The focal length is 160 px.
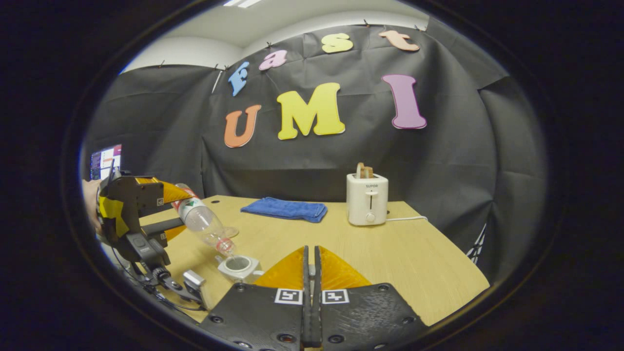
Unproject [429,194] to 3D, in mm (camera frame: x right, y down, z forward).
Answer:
(508, 71, 535)

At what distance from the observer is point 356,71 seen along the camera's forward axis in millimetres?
570

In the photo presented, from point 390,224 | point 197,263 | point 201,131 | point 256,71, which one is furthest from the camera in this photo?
point 201,131

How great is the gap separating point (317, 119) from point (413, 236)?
661mm

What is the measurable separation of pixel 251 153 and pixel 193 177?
1.876 feet

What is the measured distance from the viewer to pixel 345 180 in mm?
675

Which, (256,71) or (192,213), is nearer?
(192,213)

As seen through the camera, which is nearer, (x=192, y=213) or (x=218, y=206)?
(x=192, y=213)

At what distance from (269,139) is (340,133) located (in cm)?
38.4

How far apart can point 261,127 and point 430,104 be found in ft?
2.882

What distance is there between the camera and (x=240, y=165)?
0.852 m

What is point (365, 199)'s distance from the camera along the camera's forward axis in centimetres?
42.9

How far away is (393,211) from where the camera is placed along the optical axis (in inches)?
21.17

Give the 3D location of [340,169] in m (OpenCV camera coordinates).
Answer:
(0.116, -0.050, 0.670)

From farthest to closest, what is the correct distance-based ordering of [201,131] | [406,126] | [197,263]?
[201,131] → [406,126] → [197,263]

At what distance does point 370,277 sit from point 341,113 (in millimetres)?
683

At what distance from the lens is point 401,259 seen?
246 mm

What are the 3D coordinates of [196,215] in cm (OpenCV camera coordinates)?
(-18.6, 6.4, 18.7)

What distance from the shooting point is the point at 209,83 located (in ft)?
3.034

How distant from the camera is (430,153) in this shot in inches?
19.66

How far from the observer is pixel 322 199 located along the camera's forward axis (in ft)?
2.403

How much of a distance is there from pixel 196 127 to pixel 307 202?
1100mm

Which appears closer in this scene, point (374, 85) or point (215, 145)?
point (374, 85)
